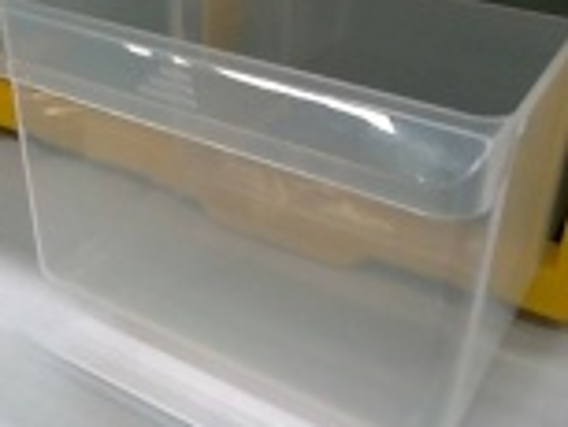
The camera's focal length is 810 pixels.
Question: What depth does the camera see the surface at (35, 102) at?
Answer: The surface at (35, 102) sits about 7.2 in away.

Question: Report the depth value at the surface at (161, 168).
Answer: 6.9 in.

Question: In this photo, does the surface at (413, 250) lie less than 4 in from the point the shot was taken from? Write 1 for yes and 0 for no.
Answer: 0

